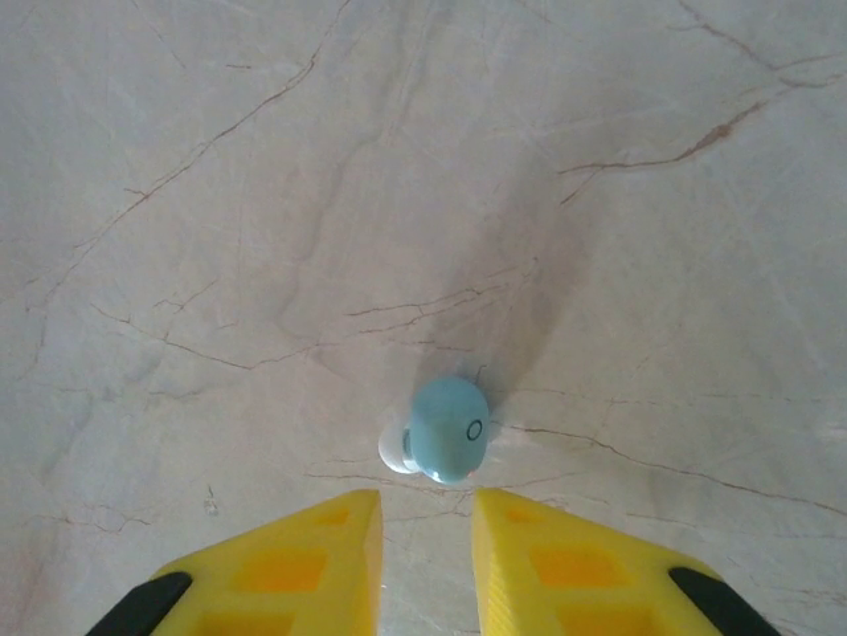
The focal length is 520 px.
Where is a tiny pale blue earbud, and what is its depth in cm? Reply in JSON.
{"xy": [451, 418], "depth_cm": 10.1}
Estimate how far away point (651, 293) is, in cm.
8.7
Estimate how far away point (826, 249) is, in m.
0.07
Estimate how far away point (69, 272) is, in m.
0.15
